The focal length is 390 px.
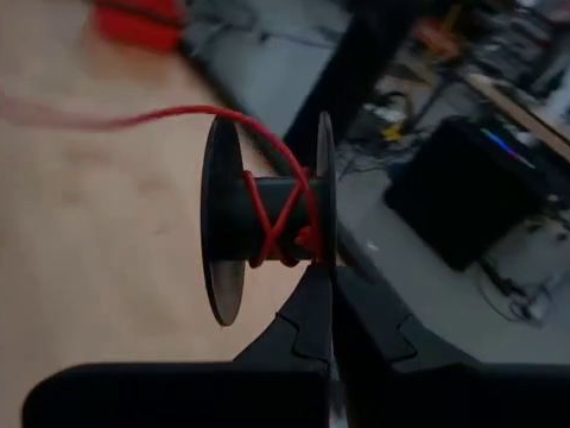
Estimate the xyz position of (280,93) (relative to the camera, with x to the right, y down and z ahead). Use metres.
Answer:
(-0.027, -0.798, 2.548)

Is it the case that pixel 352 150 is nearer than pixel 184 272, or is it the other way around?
pixel 184 272

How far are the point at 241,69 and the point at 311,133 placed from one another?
169.9cm

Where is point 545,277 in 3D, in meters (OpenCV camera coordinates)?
(1.701, 0.415, 2.447)

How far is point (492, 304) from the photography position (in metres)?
2.00

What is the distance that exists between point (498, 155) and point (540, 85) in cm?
94.4

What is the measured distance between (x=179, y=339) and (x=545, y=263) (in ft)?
9.33

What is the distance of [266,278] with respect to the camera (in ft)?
1.11

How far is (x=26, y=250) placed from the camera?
258mm

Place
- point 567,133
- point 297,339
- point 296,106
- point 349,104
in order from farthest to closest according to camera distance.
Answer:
point 296,106, point 567,133, point 349,104, point 297,339

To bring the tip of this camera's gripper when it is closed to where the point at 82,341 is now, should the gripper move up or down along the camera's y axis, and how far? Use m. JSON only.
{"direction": "down", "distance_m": 0.059}

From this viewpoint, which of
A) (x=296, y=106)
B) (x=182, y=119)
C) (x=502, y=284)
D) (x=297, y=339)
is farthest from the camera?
(x=296, y=106)

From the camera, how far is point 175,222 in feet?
1.09

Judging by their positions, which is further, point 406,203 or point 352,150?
point 352,150

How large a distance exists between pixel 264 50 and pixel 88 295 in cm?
298.0

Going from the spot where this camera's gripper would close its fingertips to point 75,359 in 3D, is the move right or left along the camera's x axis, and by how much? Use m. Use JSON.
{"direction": "left", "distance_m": 0.136}

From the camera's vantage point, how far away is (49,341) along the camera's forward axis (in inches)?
8.91

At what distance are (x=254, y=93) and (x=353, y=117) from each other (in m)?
1.51

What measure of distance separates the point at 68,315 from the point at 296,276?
18.6 cm

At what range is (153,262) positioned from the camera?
29.7 cm

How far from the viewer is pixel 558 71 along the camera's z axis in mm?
2326

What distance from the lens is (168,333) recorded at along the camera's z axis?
26.3 cm

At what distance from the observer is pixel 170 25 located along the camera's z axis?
1.659ft

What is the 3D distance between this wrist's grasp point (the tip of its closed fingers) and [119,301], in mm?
204

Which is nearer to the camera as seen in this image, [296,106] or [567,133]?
[567,133]

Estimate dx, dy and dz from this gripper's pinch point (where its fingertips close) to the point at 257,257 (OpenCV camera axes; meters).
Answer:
(-0.022, -0.005, 0.014)

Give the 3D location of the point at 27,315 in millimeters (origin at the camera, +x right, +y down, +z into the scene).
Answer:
(-154, 61, 231)
